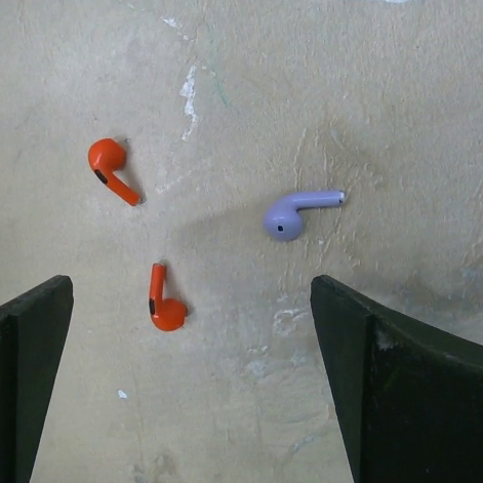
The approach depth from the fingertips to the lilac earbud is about 1.0 in.
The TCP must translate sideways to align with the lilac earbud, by 1.4 in right.
